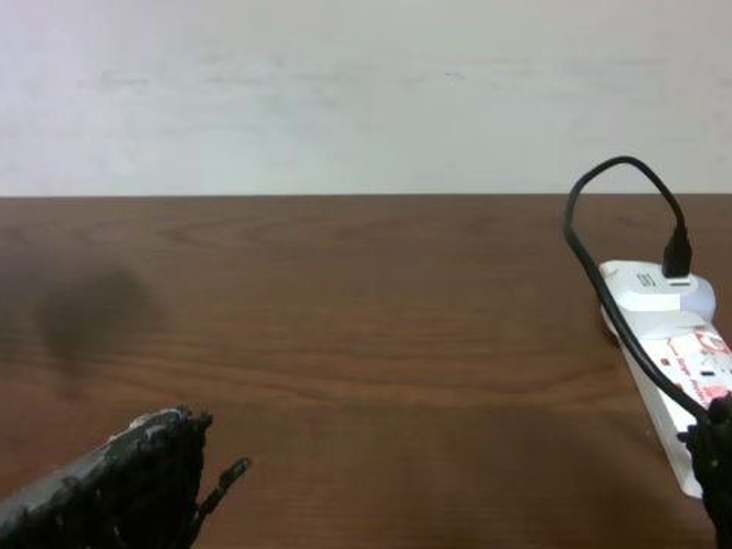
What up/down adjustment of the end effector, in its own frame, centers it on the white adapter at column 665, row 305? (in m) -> 0.087 metres down
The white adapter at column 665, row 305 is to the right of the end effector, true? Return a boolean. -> true
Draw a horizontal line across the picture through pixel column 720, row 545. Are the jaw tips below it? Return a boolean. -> false
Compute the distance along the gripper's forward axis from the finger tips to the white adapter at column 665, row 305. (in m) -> 0.221 metres
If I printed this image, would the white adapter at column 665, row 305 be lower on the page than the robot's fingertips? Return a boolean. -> false
